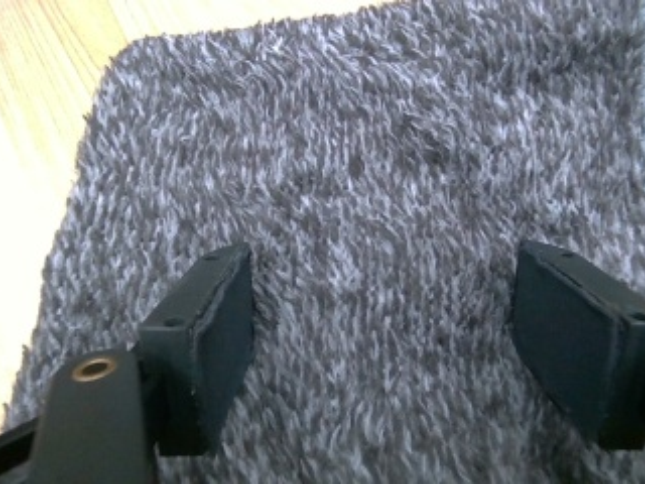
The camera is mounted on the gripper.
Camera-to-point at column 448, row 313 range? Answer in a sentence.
The point at column 448, row 313 sits about 3.7 in away.

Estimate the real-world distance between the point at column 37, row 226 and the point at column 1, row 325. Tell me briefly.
About 1.1 in.

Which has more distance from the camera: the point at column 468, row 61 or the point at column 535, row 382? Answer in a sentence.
That's the point at column 468, row 61.

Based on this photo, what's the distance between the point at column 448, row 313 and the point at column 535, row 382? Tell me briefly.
roughly 0.9 in

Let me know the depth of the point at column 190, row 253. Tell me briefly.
About 4.1 in.

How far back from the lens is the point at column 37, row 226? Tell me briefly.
Roughly 4.9 in.

